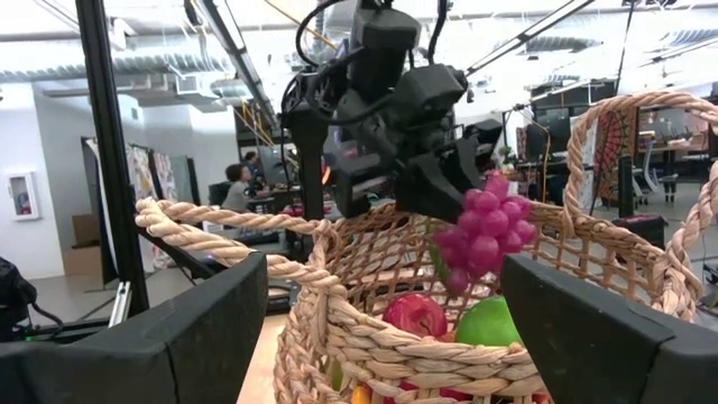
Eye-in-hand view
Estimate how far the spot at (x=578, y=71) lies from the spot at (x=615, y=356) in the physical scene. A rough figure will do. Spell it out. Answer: six hundred forty-two centimetres
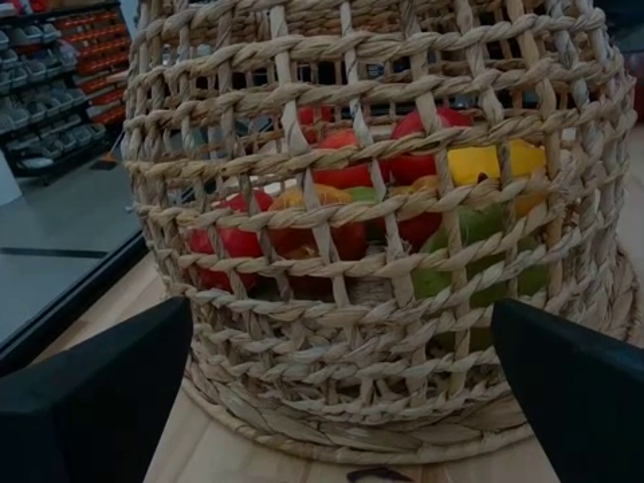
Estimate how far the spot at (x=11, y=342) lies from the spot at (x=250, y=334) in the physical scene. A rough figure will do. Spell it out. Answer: twenty-six centimetres
